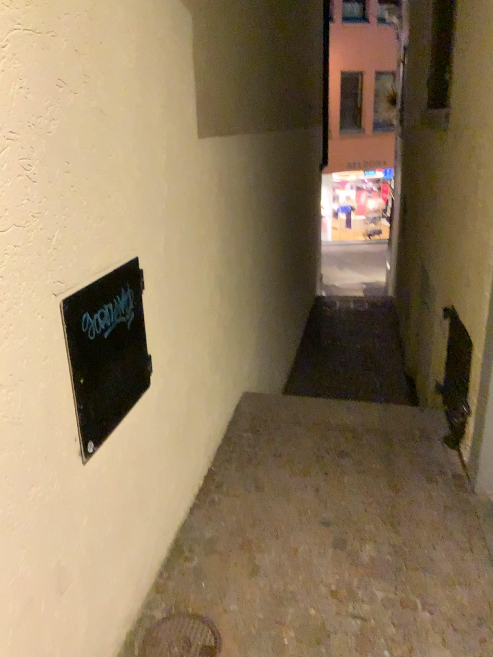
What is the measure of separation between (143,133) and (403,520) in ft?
6.50

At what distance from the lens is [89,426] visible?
1.67 m

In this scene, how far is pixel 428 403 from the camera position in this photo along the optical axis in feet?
11.9

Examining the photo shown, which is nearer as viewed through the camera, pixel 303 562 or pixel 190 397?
pixel 303 562

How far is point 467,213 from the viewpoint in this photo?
9.55ft

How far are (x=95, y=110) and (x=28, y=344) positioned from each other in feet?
2.37

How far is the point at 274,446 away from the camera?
310 centimetres

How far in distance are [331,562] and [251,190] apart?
268 cm

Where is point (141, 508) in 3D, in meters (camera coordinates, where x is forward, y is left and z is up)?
(2.13, 0.41, -0.73)

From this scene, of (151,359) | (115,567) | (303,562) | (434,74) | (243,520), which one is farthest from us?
(434,74)

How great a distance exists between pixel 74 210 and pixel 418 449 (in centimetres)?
232

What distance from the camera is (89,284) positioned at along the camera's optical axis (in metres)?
1.62

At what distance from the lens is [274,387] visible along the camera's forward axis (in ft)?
15.9

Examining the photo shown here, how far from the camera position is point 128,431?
198 centimetres

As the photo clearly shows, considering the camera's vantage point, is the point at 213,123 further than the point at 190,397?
Yes

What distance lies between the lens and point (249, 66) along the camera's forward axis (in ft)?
12.7

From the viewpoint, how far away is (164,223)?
220cm

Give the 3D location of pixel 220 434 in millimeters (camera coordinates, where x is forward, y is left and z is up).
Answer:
(3217, 144, -661)

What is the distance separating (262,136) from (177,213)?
2.28 meters

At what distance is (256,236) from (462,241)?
1.70 m

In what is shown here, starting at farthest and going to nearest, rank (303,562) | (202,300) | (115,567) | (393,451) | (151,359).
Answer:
(393,451), (202,300), (303,562), (151,359), (115,567)

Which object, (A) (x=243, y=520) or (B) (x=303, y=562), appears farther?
(A) (x=243, y=520)

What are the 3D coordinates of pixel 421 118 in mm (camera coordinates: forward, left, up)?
(4707, -1510, 1748)
